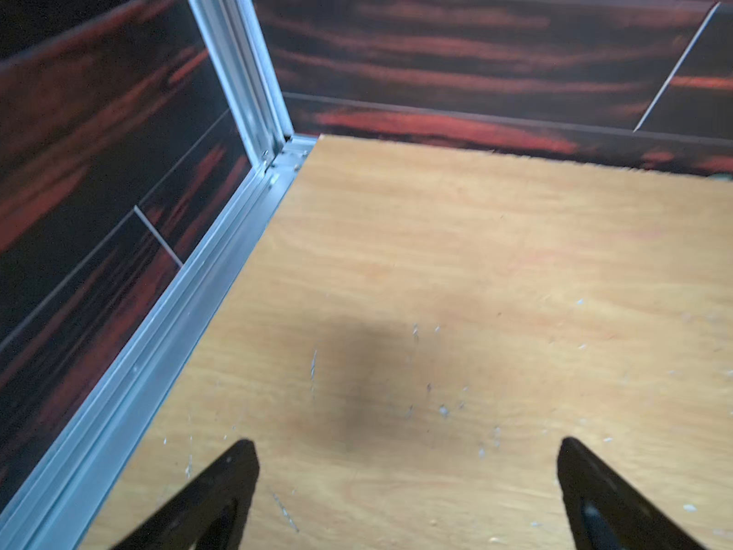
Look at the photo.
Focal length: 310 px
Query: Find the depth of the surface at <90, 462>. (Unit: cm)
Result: 23.6 centimeters.
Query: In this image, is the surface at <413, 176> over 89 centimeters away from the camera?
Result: No.
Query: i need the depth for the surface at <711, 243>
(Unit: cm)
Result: 27.5 centimeters.
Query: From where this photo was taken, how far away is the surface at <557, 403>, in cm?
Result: 21.0 centimeters.
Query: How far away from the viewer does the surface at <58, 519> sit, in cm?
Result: 21.4 centimeters.
